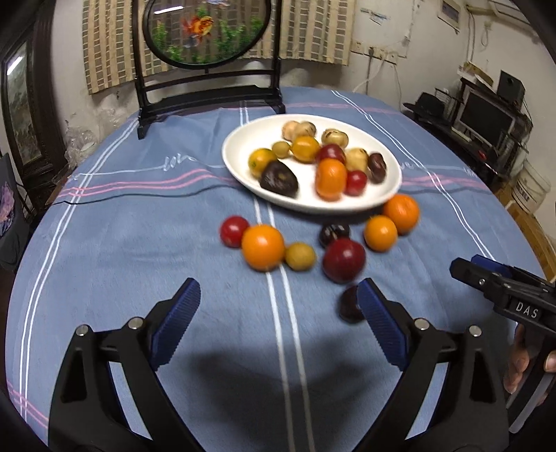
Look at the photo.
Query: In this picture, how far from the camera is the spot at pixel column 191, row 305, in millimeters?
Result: 96
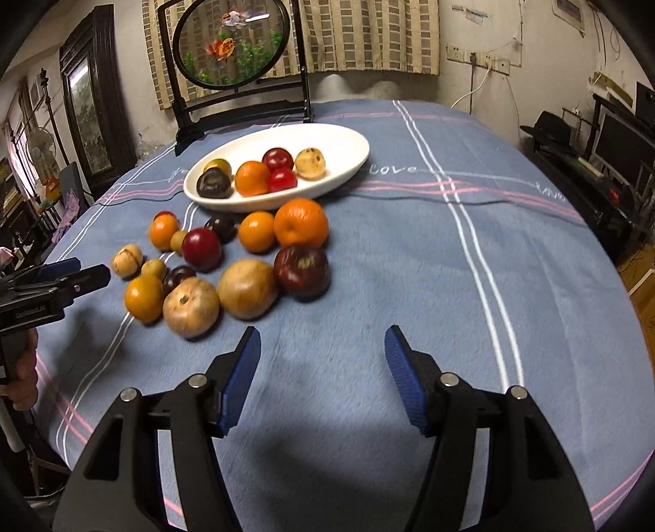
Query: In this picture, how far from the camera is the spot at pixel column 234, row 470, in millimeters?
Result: 98
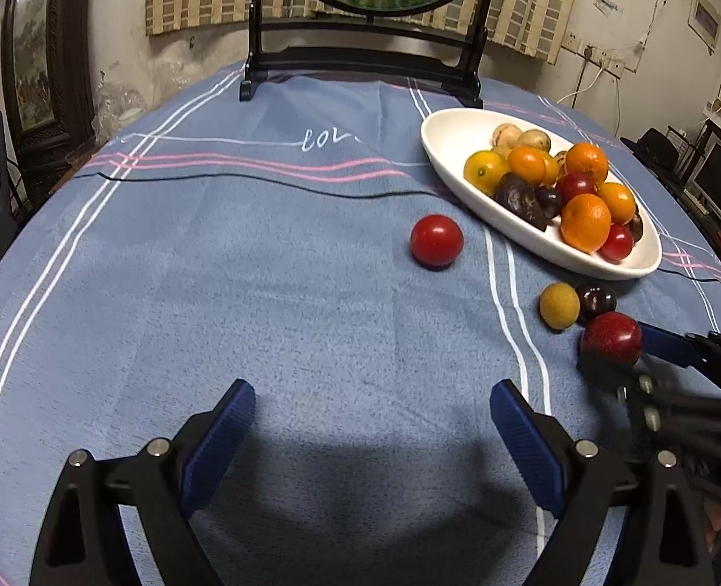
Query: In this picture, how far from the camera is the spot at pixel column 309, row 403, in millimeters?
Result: 129
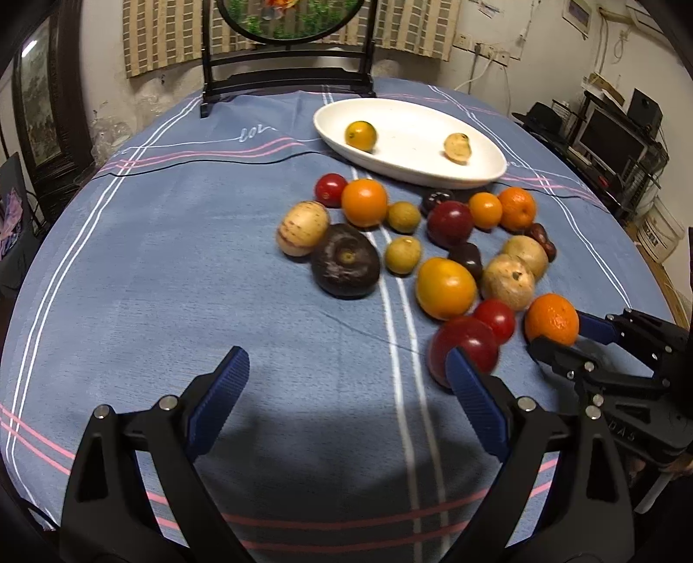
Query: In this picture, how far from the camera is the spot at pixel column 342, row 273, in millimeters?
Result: 161
